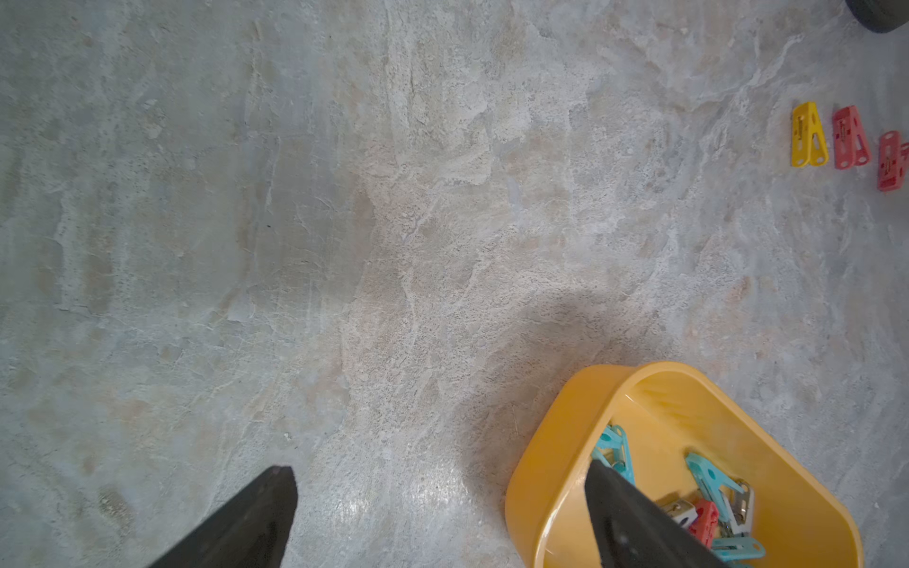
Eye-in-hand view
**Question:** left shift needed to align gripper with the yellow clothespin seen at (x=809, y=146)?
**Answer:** No.

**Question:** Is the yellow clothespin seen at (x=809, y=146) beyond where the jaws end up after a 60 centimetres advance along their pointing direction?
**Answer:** No.

